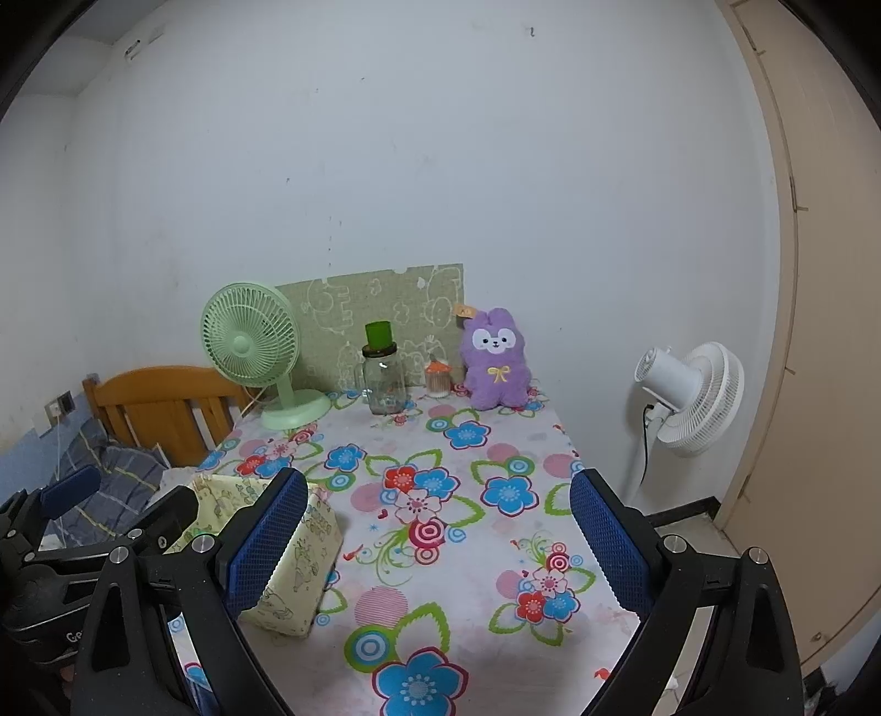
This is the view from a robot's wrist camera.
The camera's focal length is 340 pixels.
Query: From this photo, how wide is the purple plush bunny, in centimetres? Round it. Write numbers in words.
Result: twelve centimetres
Query: How far into the scene is the green desk fan at column 249, row 326, counting from the camera, in centimetres? Round it. Write numbers in words.
Result: fifty-four centimetres
Query: Camera-to-purple plush bunny range, in centimetres? Round it. Write numbers in words.
Result: sixty-eight centimetres
